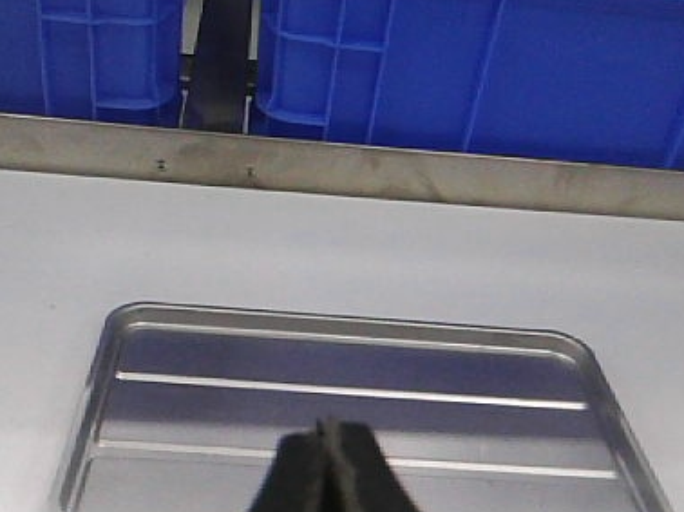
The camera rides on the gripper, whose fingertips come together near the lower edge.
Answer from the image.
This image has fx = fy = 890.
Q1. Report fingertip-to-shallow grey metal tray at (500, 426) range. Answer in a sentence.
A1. The separation between the fingertips and the shallow grey metal tray measures 296 mm.

